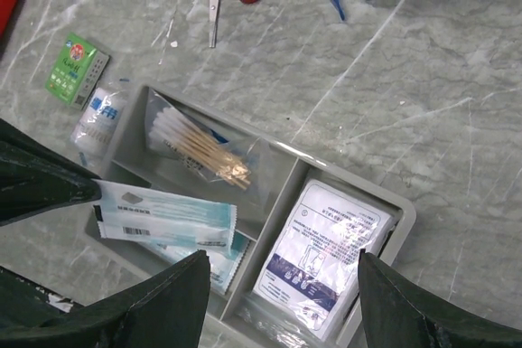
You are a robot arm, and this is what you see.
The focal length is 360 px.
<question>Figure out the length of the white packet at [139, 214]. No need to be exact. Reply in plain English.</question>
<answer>Roughly 10 centimeters.</answer>
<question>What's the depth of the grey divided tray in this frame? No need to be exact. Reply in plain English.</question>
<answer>The camera is 29 centimeters from the grey divided tray.</answer>
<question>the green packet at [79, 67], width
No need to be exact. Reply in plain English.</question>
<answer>Maybe 4 centimeters.</answer>
